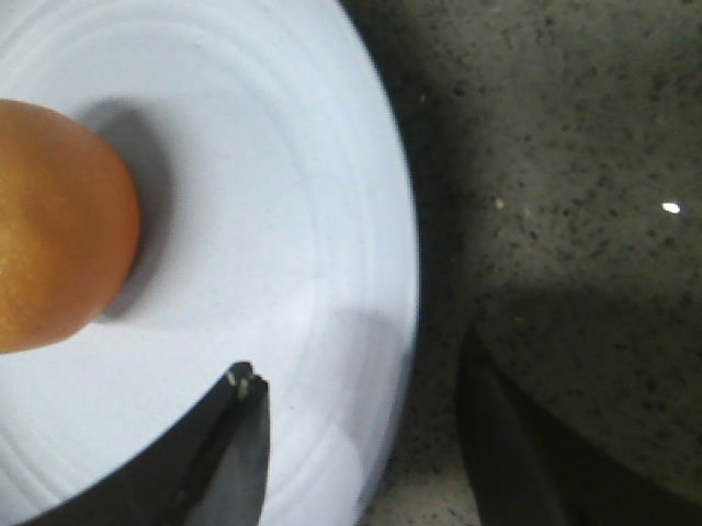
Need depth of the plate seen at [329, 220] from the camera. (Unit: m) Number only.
0.16
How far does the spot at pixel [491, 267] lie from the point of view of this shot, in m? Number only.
0.15
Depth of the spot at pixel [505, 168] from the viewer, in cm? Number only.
14
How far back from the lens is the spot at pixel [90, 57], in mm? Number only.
192
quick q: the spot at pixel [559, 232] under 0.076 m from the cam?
nope
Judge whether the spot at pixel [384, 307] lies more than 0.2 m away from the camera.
nope
